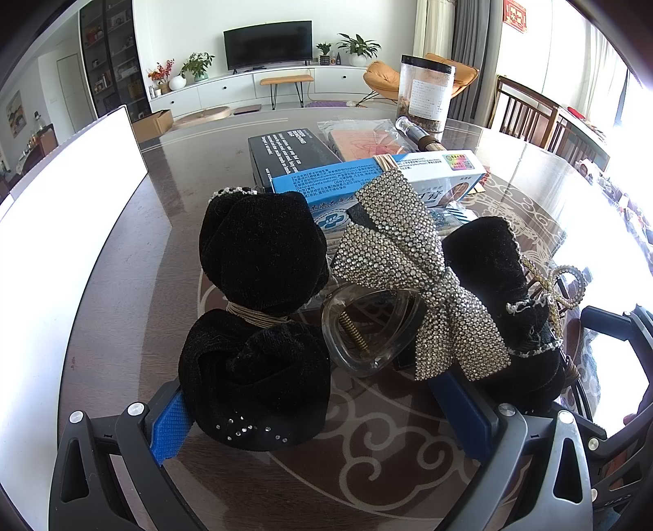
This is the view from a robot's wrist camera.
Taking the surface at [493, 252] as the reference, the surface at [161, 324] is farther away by 30 mm.
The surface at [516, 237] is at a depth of 176 mm.
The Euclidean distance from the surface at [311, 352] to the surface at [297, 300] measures 20 mm.
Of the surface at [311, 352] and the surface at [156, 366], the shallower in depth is the surface at [311, 352].
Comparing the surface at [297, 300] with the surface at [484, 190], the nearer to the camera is the surface at [297, 300].
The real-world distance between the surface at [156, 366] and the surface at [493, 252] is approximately 183 mm.
